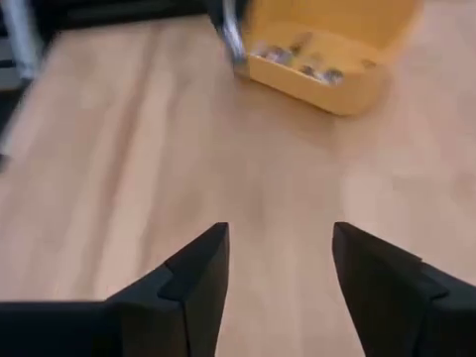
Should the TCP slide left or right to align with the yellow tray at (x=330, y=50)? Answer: Right.
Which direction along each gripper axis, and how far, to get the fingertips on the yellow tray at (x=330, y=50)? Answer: 0.089 m right, 0.069 m up and 0.347 m forward.
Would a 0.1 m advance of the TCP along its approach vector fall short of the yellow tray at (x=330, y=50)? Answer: Yes.
